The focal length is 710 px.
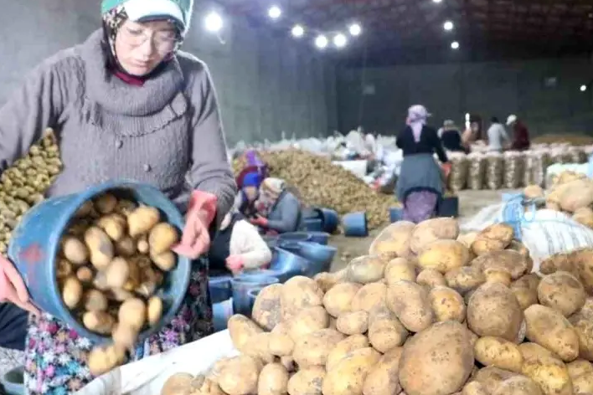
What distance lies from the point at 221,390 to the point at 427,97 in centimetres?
2701

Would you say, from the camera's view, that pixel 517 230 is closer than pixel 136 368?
No

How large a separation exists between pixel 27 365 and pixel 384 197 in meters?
8.86

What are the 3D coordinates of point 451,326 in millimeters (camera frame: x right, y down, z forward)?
(270, 225, 1219)

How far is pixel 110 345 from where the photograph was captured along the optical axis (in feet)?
5.57

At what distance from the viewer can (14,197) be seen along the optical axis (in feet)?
18.4

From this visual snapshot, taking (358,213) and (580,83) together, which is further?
(580,83)

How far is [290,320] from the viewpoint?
58.7 inches

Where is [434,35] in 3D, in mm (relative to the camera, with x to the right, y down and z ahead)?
(4839, -5666, 25171)

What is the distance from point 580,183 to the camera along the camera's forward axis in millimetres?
2989

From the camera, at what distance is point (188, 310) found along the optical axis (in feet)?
6.95

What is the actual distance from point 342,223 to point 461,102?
64.8 feet

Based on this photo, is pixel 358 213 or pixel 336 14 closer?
pixel 358 213

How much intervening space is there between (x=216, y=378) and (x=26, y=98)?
3.02 feet

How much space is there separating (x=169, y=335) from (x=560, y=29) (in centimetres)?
2478

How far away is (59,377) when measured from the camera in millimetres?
1929

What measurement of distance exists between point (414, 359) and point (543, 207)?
90.4 inches

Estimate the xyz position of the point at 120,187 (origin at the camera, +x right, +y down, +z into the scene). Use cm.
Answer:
(-43, -2, 174)

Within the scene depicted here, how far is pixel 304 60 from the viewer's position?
946 inches

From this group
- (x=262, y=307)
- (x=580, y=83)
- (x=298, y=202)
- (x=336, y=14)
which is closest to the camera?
(x=262, y=307)

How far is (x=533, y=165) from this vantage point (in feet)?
43.4

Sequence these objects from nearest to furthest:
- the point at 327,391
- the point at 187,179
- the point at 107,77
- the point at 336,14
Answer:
the point at 327,391
the point at 107,77
the point at 187,179
the point at 336,14

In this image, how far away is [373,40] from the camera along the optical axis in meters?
25.3
